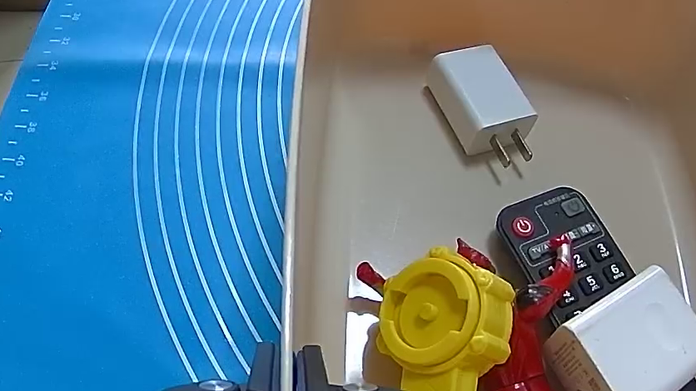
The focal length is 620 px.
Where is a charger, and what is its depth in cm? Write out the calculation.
Pixel: (482, 111)
Edges: (453, 50), (508, 146)
Size in the image = √((508 - 453)² + (146 - 50)²) = 111 px
Real size ≈ 5.2 cm
Distance = focal length · real size / size in the image = 620 · 5.2 / 111 = 29.0 cm
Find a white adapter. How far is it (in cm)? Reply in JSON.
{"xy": [632, 357], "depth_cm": 18.4}
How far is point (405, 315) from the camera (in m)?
0.204
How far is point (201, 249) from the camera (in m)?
0.259
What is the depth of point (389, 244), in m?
0.258
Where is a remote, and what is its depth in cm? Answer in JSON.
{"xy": [582, 257], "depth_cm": 23.7}
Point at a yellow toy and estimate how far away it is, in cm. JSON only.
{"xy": [444, 324], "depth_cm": 19.6}
